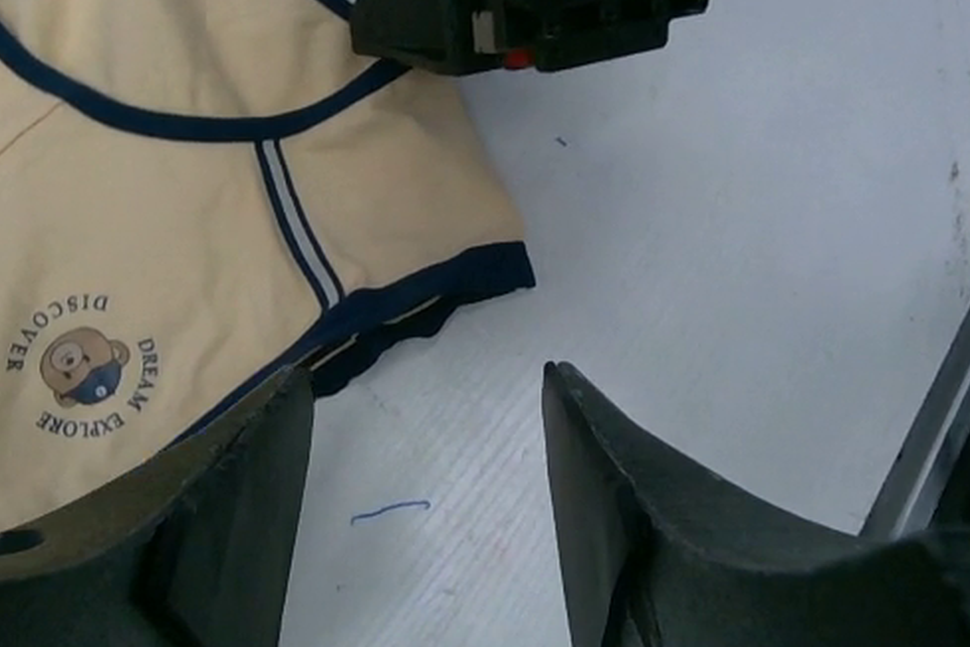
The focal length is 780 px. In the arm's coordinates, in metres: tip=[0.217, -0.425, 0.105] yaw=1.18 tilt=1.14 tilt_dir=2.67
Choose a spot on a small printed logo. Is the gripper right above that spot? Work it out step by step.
Small printed logo: at (100, 378)
Spot straight below the gripper: (386, 416)
Gap right in the image ~ -0.083 m
Gap up in the image ~ 0.009 m
Image right, in the arm's axes = (cos(yaw), sin(yaw)) = (cos(1.18), sin(1.18)) = (0.381, 0.925)
Image up, in the arm's axes = (-sin(yaw), cos(yaw)) = (-0.925, 0.381)
Move = gap right * image right + gap up * image up = -0.083 * (0.381, 0.925) + 0.009 * (-0.925, 0.381) = (-0.040, -0.073) m
Target = tip + move = (0.217, -0.425) + (-0.040, -0.073) = (0.177, -0.498) m
Length of the move = sqrt((-0.040)**2 + (-0.073)**2) = 0.083 m
Lined up (within 0.02 m)? 0.083 >= 0.02, so no
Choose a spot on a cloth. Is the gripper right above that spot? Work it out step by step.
Cloth: at (127, 185)
Spot straight below the gripper: (386, 416)
Gap right in the image ~ -0.082 m
Gap up in the image ~ 0.068 m
Image right, in the arm's axes = (cos(yaw), sin(yaw)) = (cos(1.18), sin(1.18)) = (0.381, 0.925)
Image up, in the arm's axes = (-sin(yaw), cos(yaw)) = (-0.925, 0.381)
Move = gap right * image right + gap up * image up = -0.082 * (0.381, 0.925) + 0.068 * (-0.925, 0.381) = (-0.094, -0.050) m
Target = tip + move = (0.217, -0.425) + (-0.094, -0.050) = (0.123, -0.475) m
Length of the move = sqrt((-0.094)**2 + (-0.050)**2) = 0.106 m
Lined up (within 0.02 m)? 0.106 >= 0.02, so no
